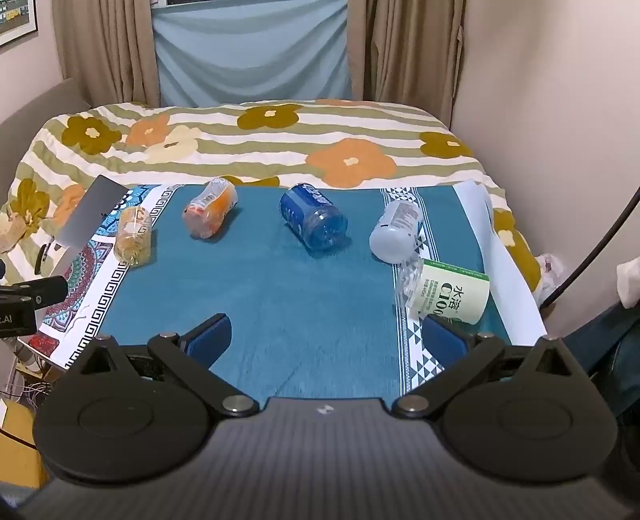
The green-labelled cup at (447, 290) is the target. Which way does the blue cup at (312, 218) have to move in the image to reach it, right or left?
Options: left | right
right
In the robot's view, is the blue cup at (312, 218) wider than 0.03 m?
Options: Yes | No
Yes
Toward the pale grey cup at (394, 229), how far does the green-labelled cup at (447, 290) need to go in each camera direction: left/right, up/down, forward/back?
Options: right 0.045 m, down 0.066 m and forward 0.056 m | right 0.045 m, up 0.066 m and forward 0.056 m | left 0.045 m, up 0.066 m and forward 0.056 m | left 0.045 m, down 0.066 m and forward 0.056 m
left 0.045 m, up 0.066 m and forward 0.056 m
